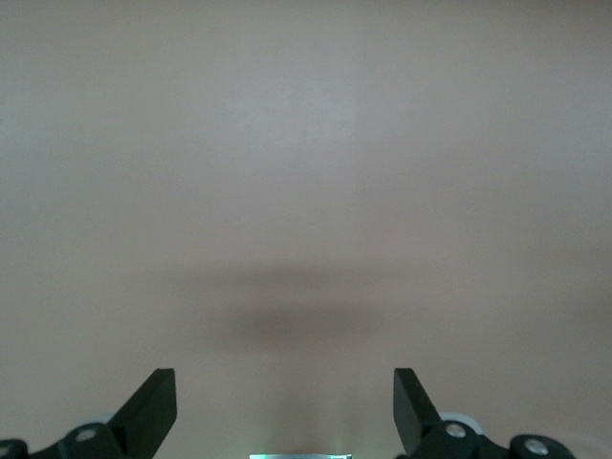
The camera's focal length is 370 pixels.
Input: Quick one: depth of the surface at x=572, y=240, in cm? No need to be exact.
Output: 64 cm, roughly.
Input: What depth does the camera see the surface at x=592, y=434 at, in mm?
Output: Its depth is about 687 mm.
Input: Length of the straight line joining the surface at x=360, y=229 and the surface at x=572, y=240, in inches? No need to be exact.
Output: Just about 15 in.
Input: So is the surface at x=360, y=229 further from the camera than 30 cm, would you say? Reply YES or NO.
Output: YES
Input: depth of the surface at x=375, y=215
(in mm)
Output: Depth: 629 mm.
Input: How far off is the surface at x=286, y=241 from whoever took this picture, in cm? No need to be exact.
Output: Maybe 63 cm.
